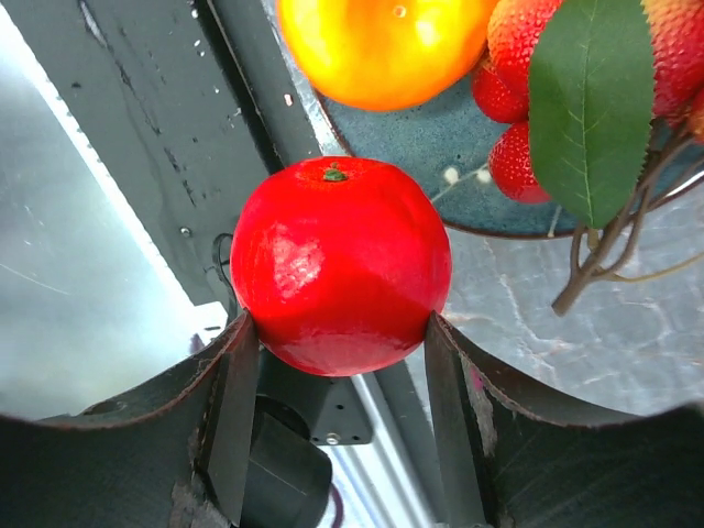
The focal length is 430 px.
Need to know if the spot at pixel (218,168) is further from the camera than the spot at pixel (543,507). Return JSON.

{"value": true}

Which is closer: the spot at pixel (207,172), the spot at pixel (146,274)? Return JSON.

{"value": "spot at pixel (207,172)"}

What's the camera's distance to the spot at pixel (194,151), in inches? Return JSON.

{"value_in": 10.7}

is the spot at pixel (245,393) behind the spot at pixel (565,462) depth-wise
Return JSON.

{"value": true}

For the log: distance between the spot at pixel (245,393) and the spot at pixel (207,172), in inches? Return JSON.

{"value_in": 7.7}

What's the distance between the spot at pixel (146,274) and the spot at pixel (565,462), in inches? Return JSON.

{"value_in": 13.5}

Calculate the distance from the spot at pixel (218,168) to the spot at pixel (543,507). Answer in inches. Return JSON.

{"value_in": 10.2}

